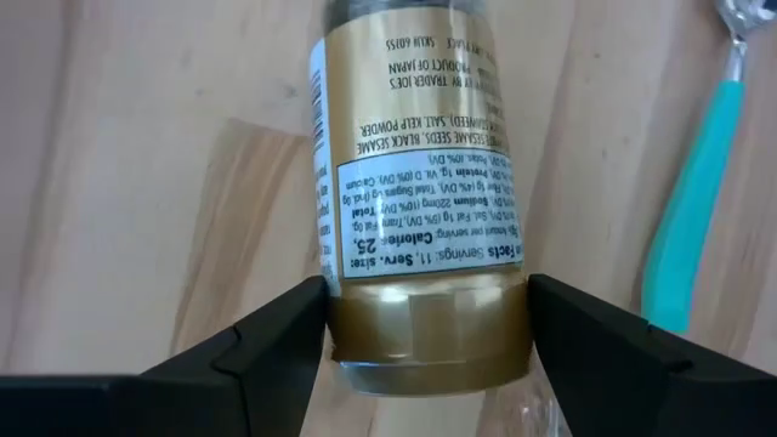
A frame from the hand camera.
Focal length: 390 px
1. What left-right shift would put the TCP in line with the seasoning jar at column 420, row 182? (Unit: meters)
It comes to 0.003 meters to the left.
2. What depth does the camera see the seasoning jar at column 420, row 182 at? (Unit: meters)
Roughly 0.092 meters from the viewpoint.
